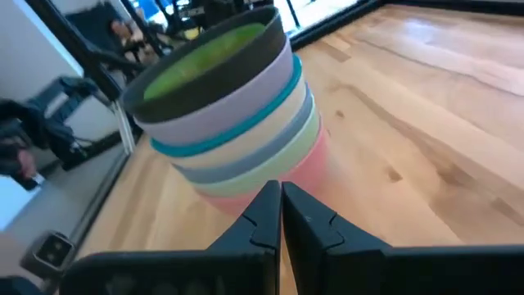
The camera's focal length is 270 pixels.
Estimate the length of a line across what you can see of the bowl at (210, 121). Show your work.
Real span ≈ 11.6 cm
Opposite edges: (155, 139), (293, 66)
Apparent span = √((293 − 155)² + (139 − 66)²) = 156 px
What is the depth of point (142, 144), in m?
0.674
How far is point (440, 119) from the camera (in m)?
0.285
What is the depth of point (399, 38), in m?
0.479
